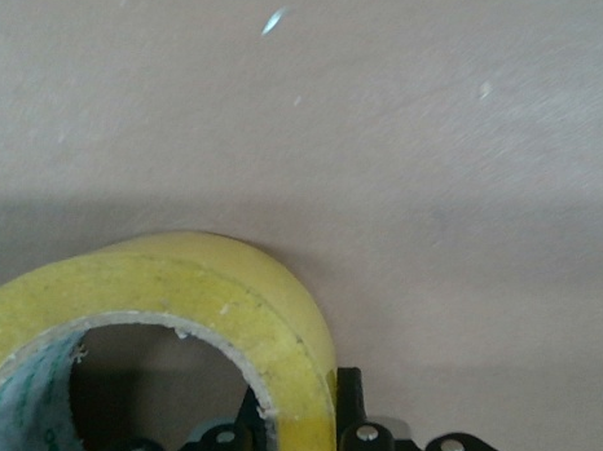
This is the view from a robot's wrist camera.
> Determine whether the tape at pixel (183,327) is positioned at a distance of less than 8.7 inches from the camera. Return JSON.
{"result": true}
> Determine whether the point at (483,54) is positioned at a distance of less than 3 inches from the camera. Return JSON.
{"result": false}
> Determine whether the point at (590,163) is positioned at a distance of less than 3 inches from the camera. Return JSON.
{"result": false}
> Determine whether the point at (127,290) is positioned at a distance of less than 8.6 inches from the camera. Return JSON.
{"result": true}
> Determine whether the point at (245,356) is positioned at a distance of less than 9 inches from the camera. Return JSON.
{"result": true}
